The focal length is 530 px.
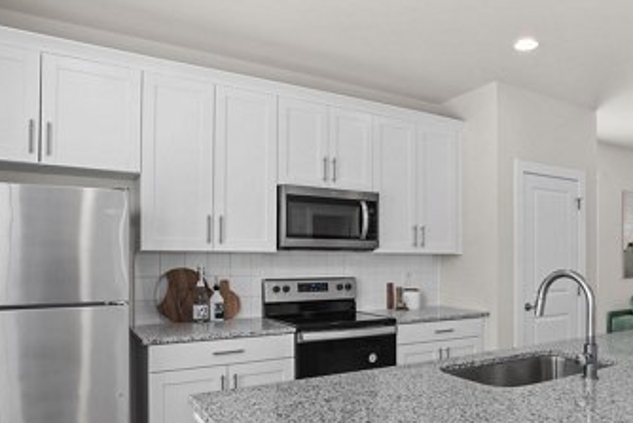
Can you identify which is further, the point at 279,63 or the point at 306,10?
the point at 279,63

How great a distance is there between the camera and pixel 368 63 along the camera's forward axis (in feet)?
12.0

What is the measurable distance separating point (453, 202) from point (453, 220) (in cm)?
15

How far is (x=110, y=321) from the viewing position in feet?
8.46

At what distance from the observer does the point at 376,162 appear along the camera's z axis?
3788 millimetres

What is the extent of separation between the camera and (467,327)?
12.1 feet

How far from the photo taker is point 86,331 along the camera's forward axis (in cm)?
254

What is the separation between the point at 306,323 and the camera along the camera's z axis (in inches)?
130

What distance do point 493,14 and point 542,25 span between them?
33cm

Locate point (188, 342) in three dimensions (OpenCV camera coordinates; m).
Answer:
(-0.65, 0.69, 2.85)

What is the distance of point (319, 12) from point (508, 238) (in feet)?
6.68

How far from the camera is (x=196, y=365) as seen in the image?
288cm

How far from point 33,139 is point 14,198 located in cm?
53

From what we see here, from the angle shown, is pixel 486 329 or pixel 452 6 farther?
pixel 486 329

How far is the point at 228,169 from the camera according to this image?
335cm

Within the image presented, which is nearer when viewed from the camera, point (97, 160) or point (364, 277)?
point (97, 160)

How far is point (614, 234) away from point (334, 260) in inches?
152

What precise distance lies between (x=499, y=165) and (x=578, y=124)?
3.52 ft

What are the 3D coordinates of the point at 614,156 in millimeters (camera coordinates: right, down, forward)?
(3498, -648, 5880)

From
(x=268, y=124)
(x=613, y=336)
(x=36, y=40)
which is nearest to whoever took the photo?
(x=613, y=336)

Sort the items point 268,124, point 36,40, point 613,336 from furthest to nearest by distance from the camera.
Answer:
point 268,124 → point 36,40 → point 613,336

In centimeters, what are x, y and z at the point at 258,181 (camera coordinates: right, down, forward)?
(-33, -17, 342)

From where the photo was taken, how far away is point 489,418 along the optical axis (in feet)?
4.03
